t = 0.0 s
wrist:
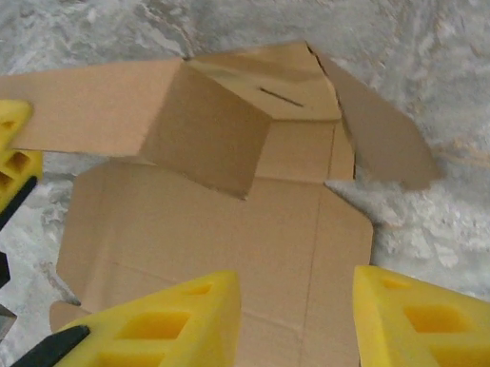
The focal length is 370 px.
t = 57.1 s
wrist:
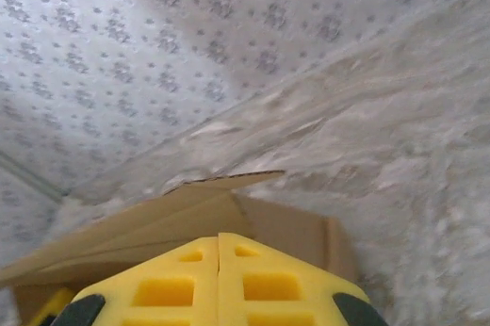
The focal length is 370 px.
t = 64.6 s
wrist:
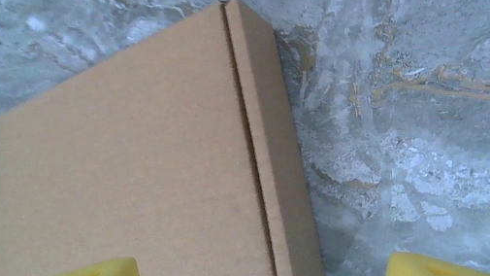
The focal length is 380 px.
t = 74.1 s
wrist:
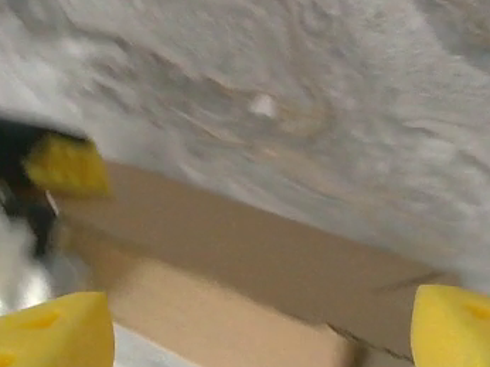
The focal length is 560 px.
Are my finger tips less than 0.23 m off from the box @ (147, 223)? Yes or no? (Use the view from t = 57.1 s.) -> Yes
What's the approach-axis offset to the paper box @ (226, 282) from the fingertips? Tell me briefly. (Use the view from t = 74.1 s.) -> The paper box @ (226, 282): 0.098 m.
